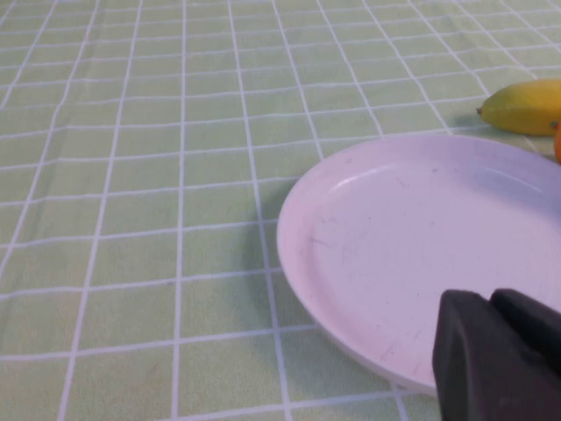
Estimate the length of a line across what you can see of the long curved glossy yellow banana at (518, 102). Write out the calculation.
True span ≈ 3.4 cm
Endpoints: (518, 83), (518, 132)
Span in pixels = 132 - 83 = 49 px
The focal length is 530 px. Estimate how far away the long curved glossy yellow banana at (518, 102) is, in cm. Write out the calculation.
Depth = focal length * true span / span in pixels = 530 * 3.4 / 49 = 36.8 cm
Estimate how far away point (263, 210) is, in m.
0.327
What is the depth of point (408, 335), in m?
0.253
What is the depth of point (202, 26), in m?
0.537
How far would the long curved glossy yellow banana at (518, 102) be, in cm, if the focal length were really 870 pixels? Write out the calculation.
Depth = focal length * true span / span in pixels = 870 * 3.4 / 49 = 60.4 cm
